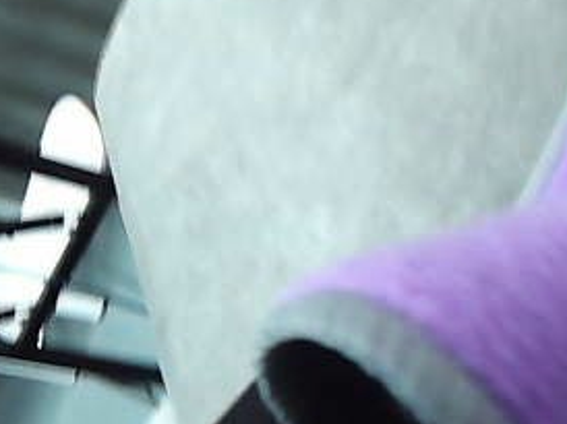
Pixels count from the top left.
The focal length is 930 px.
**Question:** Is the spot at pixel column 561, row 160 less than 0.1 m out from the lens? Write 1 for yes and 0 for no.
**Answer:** 0

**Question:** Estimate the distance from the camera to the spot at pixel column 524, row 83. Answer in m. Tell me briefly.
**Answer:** Estimated at 0.277 m.

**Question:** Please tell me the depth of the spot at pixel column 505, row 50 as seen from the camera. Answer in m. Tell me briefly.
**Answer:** About 0.289 m from the camera.

